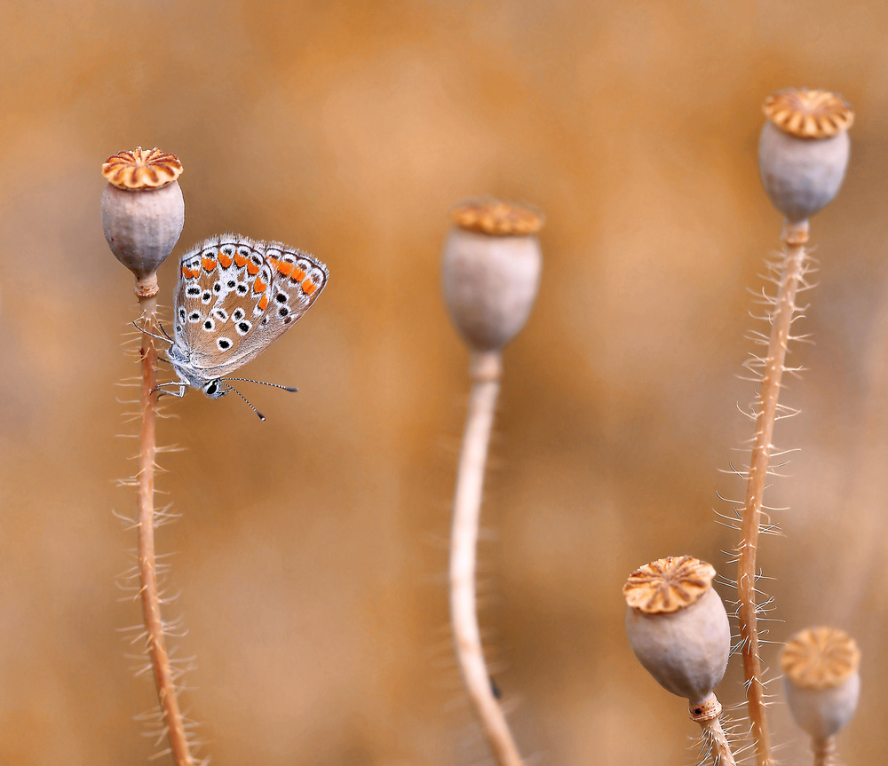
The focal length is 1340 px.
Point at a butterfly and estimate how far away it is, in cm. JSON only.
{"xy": [235, 306], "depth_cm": 14.5}
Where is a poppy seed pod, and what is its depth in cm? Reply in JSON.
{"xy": [143, 212], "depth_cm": 12.9}
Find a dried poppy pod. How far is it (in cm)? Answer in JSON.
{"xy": [492, 272], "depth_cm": 12.2}
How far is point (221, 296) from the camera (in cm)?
14.4
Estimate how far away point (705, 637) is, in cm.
12.9
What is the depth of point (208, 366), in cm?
14.9
